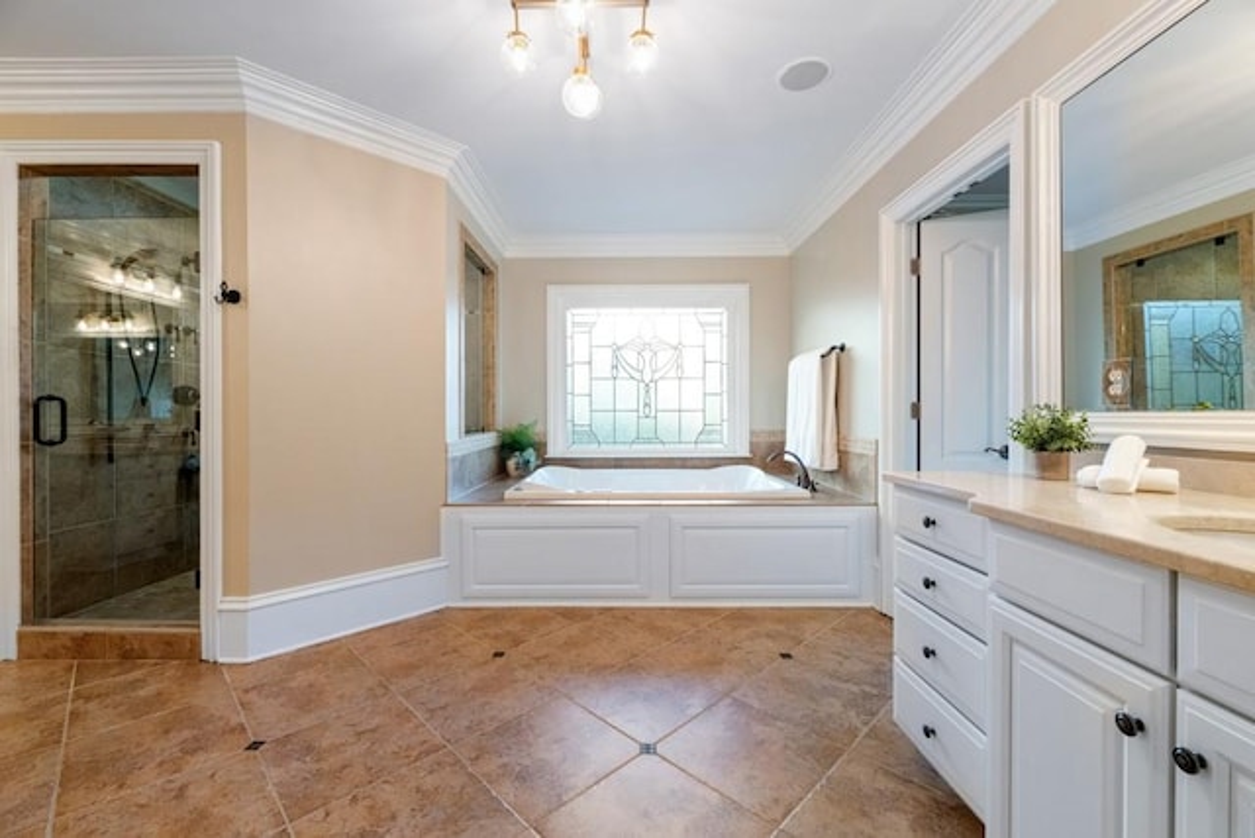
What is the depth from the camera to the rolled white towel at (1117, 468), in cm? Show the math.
Edges: (1131, 434), (1113, 494)
Physical span across the line of sight: about 14.1 cm
Span in the image = sqrt((1131 - 1113)^2 + (494 - 434)^2) = 63 px
Focal length: about 480 px
Distance = focal length * physical span / span in the image = 480 * 14.1 / 63 = 107.4 cm
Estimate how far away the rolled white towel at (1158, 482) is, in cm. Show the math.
Edges: (1138, 481), (1180, 484)
Physical span across the line of sight: about 9.5 cm
Span in the image = sqrt((1180 - 1138)^2 + (484 - 481)^2) = 42 px
Distance = focal length * physical span / span in the image = 480 * 9.5 / 42 = 108.6 cm
